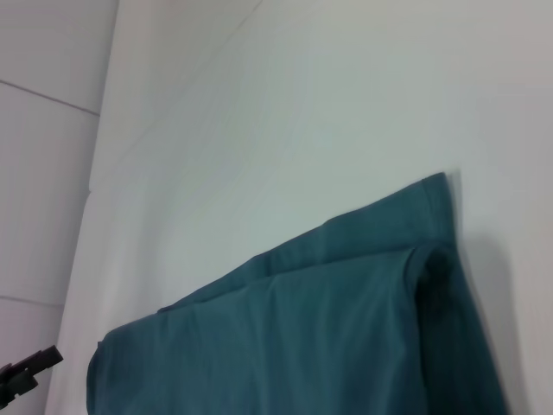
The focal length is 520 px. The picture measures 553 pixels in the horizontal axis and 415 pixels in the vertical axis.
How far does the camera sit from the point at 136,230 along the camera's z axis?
68.4 cm

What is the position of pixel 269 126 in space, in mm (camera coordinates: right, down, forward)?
(-11, -72, 449)

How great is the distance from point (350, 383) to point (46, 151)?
90.5 centimetres

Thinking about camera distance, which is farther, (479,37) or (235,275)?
(235,275)

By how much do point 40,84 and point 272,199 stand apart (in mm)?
796

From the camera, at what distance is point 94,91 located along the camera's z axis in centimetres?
108.0

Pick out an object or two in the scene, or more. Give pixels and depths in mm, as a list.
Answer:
- shirt (346, 328): 279 mm

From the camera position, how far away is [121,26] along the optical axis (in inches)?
42.64

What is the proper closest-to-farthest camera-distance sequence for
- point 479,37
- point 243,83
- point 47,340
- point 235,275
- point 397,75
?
point 479,37 → point 397,75 → point 235,275 → point 243,83 → point 47,340

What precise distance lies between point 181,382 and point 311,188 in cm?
20.7

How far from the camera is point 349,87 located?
36.5 centimetres

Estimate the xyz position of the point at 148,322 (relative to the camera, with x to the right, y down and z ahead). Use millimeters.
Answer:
(-136, 115, 537)

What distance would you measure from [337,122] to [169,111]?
378 millimetres

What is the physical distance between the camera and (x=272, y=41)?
0.484 meters

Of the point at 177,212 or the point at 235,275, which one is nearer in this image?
the point at 235,275

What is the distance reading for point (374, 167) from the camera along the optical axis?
0.321 m

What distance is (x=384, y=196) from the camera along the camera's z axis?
307 millimetres

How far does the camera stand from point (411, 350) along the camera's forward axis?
240mm
